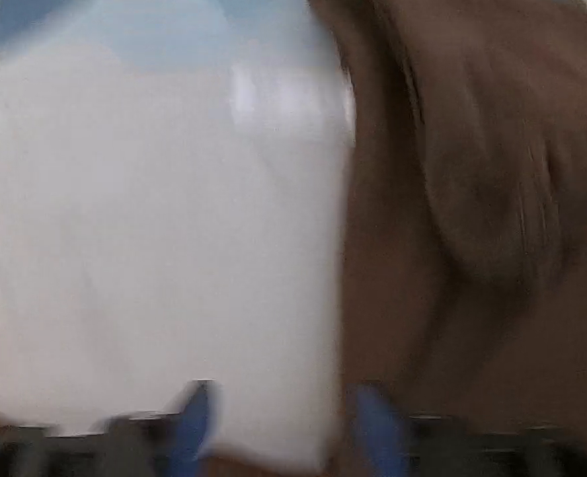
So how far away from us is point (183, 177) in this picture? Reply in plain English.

Measured from the camera, point (183, 177) is 23.2 centimeters away.

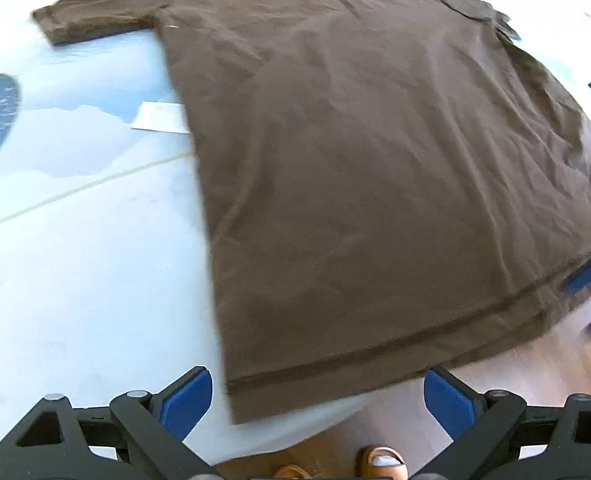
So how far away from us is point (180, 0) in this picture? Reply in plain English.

Measured from the camera, point (180, 0) is 37.0 centimeters away.

